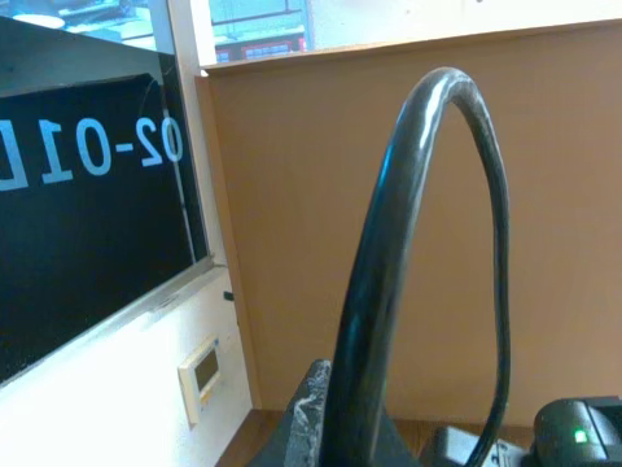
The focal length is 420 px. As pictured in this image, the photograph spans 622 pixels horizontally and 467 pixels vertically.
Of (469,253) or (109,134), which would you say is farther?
(469,253)

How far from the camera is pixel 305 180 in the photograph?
862mm

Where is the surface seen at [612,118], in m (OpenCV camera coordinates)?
(0.501, -0.191, 0.655)

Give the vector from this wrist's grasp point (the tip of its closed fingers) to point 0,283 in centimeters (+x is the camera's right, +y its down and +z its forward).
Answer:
(-37.9, 2.6, 44.0)

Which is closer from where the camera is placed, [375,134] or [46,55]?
[46,55]

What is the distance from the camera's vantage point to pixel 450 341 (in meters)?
0.86

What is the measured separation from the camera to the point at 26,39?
1.875 ft

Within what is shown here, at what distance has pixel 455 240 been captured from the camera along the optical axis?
0.80 meters

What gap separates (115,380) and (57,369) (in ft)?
0.29

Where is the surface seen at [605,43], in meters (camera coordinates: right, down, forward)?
(0.470, -0.304, 0.629)

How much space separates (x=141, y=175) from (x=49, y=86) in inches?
8.18

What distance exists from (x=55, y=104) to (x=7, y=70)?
69 millimetres

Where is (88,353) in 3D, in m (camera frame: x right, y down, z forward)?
(-0.310, 0.168, 0.614)

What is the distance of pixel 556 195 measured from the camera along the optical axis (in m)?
0.72

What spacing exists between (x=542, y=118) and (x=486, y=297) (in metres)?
0.35

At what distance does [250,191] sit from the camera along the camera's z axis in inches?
35.73

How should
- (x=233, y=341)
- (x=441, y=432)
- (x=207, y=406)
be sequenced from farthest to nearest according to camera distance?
(x=233, y=341) → (x=207, y=406) → (x=441, y=432)

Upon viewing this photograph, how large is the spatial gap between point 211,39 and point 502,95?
600 millimetres

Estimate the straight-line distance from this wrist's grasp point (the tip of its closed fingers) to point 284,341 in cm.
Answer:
92.0

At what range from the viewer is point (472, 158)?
745mm

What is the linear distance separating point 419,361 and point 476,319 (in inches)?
6.20

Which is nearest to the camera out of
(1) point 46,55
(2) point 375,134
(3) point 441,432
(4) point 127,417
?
(3) point 441,432

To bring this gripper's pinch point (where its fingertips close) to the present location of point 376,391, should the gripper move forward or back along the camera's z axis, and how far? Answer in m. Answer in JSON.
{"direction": "back", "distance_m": 0.036}

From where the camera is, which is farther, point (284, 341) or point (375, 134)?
point (284, 341)

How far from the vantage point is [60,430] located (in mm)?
550

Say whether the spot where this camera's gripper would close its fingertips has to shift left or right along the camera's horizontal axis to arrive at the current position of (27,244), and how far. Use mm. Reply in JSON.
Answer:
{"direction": "left", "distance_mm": 370}

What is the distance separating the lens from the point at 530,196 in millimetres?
732
